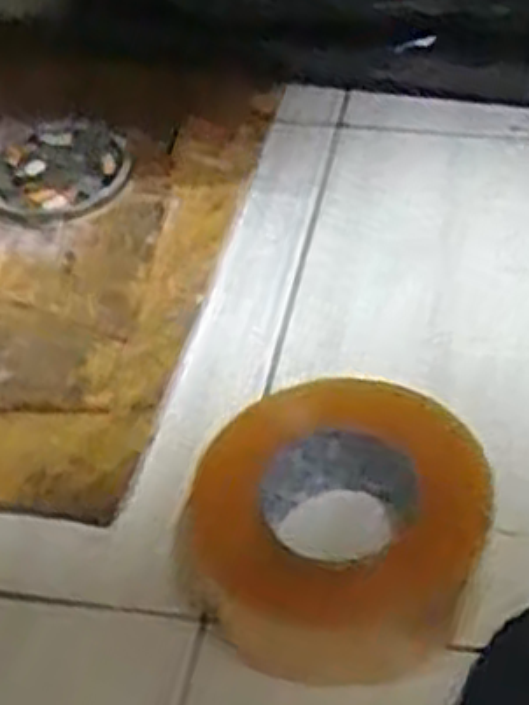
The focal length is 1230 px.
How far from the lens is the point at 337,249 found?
0.812 m

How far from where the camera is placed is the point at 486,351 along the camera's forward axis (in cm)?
73.6

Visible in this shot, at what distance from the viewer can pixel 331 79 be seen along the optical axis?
897mm

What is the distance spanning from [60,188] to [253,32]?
0.186 metres

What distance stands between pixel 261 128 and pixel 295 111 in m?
0.027

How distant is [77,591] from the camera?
0.631 meters

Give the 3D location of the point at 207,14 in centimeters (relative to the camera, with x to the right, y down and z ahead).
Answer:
(-4.1, -24.1, 87.7)

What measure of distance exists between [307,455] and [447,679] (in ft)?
0.419

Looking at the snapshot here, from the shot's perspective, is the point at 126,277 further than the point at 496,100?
No

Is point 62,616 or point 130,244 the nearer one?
point 62,616

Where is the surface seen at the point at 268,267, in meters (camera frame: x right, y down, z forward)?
(0.003, -0.056, 0.813)

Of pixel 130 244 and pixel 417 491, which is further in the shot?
pixel 130 244

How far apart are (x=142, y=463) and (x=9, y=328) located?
12.7 centimetres

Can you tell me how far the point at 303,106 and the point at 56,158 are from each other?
7.10 inches

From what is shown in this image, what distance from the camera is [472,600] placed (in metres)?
0.584

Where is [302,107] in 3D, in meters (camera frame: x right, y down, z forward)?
(0.027, -0.178, 0.889)

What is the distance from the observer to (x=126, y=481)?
67.5 centimetres

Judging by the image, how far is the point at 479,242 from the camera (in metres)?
0.789

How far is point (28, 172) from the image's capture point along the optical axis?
84.9 centimetres

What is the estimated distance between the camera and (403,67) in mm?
881

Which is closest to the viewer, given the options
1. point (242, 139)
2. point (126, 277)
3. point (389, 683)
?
point (389, 683)

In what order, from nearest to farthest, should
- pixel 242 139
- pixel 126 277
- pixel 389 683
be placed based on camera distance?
pixel 389 683
pixel 126 277
pixel 242 139

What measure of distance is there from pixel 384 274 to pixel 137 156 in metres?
0.198
